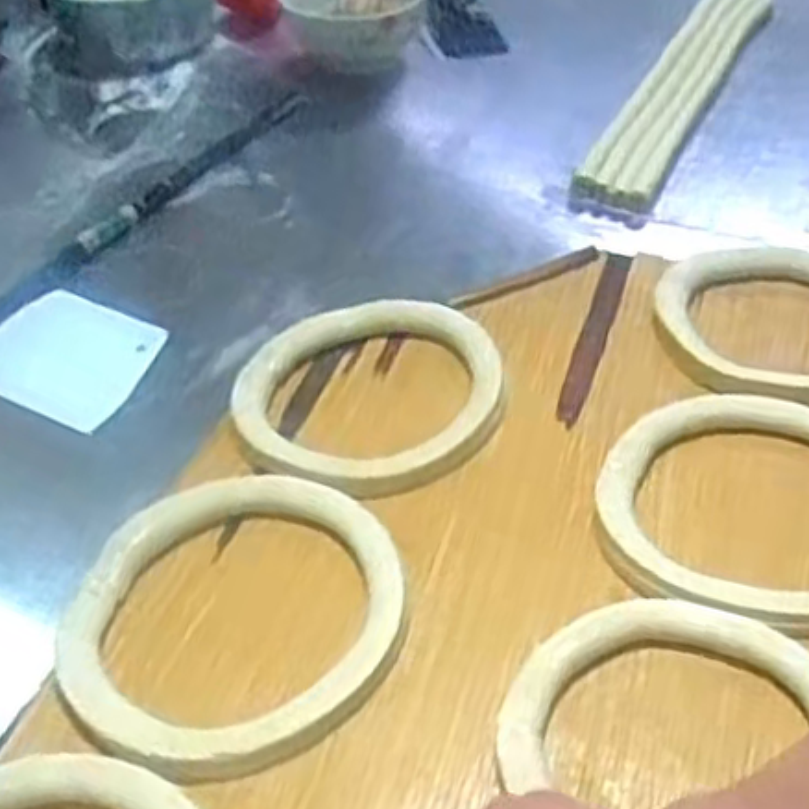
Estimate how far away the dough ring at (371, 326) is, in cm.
71.5
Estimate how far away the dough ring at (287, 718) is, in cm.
60.0
